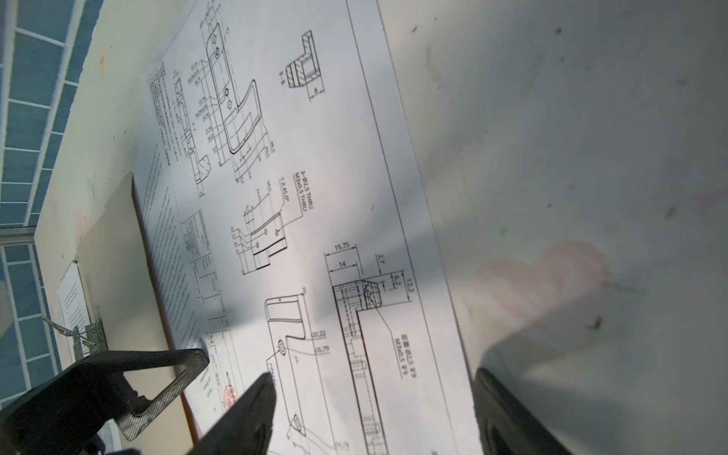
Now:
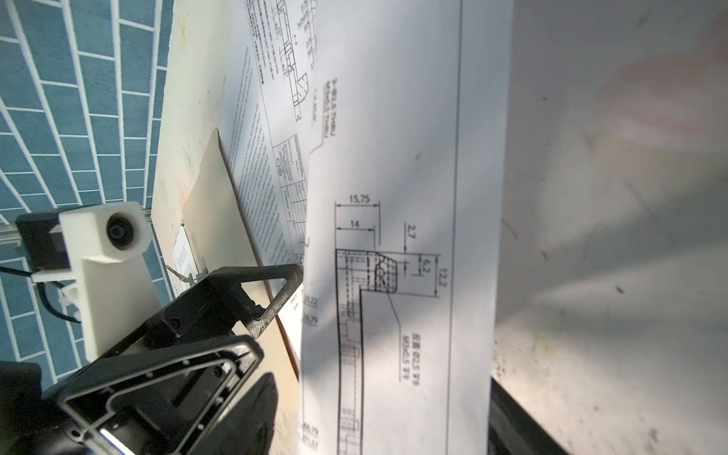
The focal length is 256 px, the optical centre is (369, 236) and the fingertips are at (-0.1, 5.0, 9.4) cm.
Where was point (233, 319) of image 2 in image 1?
[104, 418]
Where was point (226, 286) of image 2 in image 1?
[102, 376]
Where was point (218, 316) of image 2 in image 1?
[84, 415]
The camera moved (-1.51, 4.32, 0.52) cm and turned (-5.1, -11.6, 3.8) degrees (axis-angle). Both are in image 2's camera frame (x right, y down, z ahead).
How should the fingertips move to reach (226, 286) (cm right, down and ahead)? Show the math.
Same point in image 1: (102, 376)
Lens distortion: small, but non-square pixels can throw off triangulation
Depth by eye: about 20.0 cm
Right of the camera: about -11.2 cm
Down from the camera: about 3.6 cm
From the fingertips = (right, down, depth) - fingertips = (-11.2, 3.6, 20.0) - (-0.1, 5.0, 9.4) = (-11.1, -1.4, 10.6) cm
Would the fingertips close on that exact spot? no
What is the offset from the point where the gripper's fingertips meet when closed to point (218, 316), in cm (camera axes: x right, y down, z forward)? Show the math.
Same point in image 1: (84, 415)
Lens distortion: small, but non-square pixels can throw off triangulation
Depth by eye: about 19.8 cm
Right of the camera: about -11.7 cm
Down from the camera: about 5.8 cm
From the fingertips = (right, down, depth) - fingertips = (-11.7, 5.8, 19.8) - (-0.1, 5.0, 9.4) = (-11.6, 0.8, 10.4) cm
Would the fingertips close on that exact spot? no
